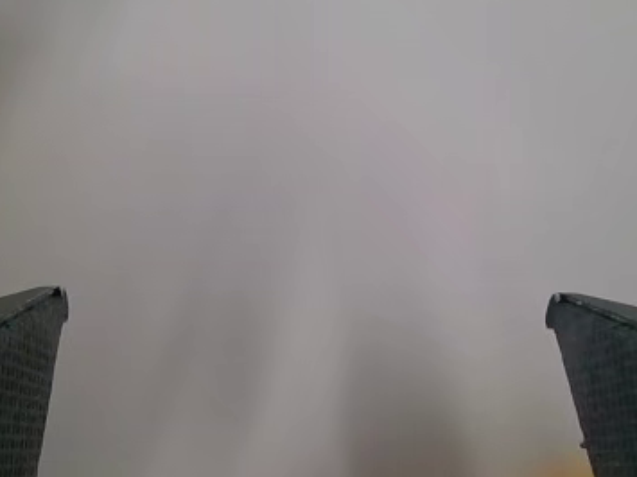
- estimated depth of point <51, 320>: 9.3 cm.
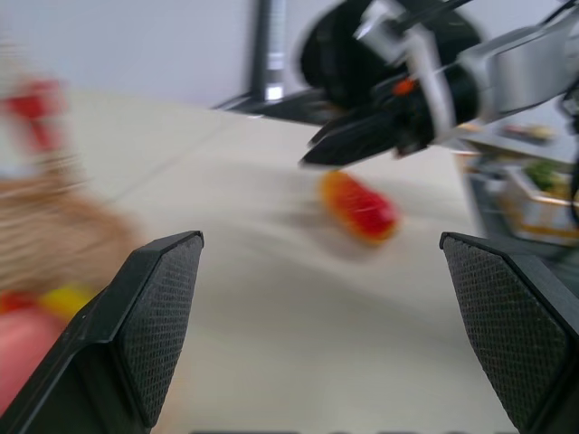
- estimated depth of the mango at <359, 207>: 33.1 cm.
